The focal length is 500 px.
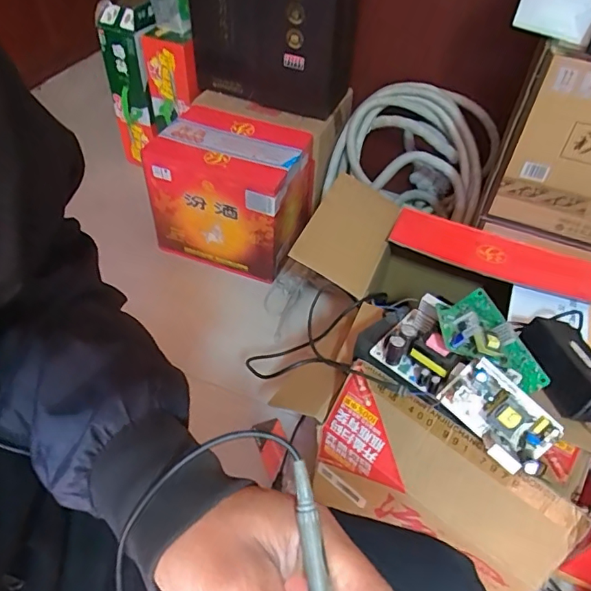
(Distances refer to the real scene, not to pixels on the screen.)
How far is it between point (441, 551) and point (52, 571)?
11.77 inches

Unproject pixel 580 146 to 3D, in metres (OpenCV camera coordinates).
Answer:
(0.460, -0.240, 0.809)

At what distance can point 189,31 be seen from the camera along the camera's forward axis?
1.182 meters

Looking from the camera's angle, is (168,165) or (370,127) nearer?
(168,165)

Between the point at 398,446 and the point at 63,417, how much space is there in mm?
457

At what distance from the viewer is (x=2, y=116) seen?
25.0 centimetres

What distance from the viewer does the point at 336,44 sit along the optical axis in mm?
1046

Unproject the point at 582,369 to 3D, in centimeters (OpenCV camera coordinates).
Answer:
(38.5, 10.0, 67.5)

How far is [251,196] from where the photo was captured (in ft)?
3.449

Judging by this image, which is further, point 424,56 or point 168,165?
point 424,56

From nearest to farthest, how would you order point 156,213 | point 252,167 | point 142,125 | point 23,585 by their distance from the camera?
point 23,585 → point 252,167 → point 156,213 → point 142,125

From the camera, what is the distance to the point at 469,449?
581mm

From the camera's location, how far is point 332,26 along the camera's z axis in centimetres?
101.7

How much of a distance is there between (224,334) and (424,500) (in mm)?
606

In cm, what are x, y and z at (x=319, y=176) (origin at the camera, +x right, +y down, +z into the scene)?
(6.1, -30.4, 128.3)

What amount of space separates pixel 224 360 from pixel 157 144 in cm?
50.0

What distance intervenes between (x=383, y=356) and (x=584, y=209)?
501mm

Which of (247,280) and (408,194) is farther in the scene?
(408,194)

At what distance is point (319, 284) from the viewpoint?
1203 mm

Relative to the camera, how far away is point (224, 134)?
3.708 feet

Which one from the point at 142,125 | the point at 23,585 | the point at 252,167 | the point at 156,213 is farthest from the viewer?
the point at 142,125

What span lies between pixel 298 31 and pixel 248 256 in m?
0.493

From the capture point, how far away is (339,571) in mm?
232
